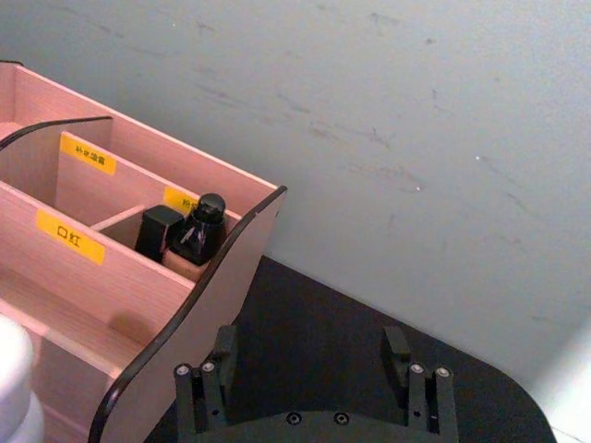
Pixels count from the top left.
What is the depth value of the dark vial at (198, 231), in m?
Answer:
I'd estimate 0.219 meters.
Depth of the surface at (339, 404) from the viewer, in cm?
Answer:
The surface at (339, 404) sits about 30.1 centimeters away.
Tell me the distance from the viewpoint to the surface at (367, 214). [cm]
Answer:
Its depth is about 40.9 centimeters.
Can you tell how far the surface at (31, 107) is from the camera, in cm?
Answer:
33.5 centimeters or so.
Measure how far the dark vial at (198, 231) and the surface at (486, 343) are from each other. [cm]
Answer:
roughly 37.4 centimeters
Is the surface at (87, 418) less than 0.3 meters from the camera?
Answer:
yes
